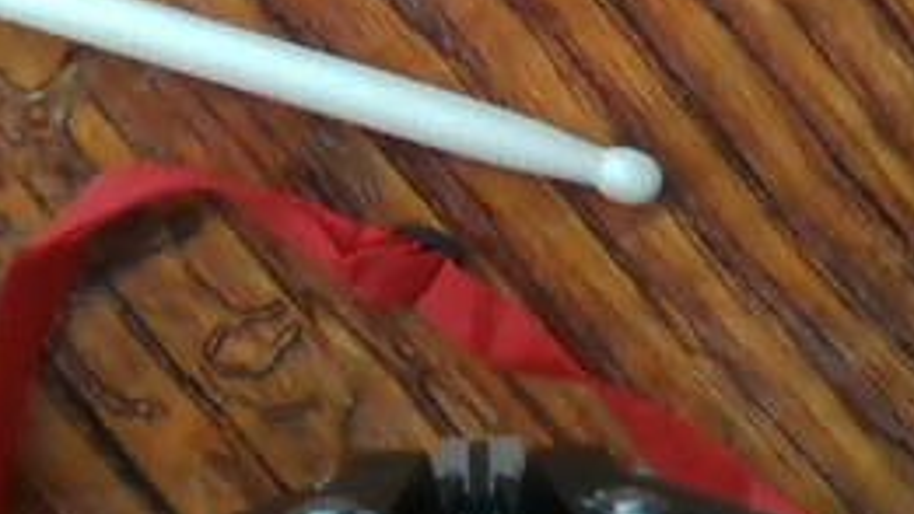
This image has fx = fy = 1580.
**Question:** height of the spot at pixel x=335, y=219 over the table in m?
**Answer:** 0.021 m

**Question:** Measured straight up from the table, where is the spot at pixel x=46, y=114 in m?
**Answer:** 0.000 m

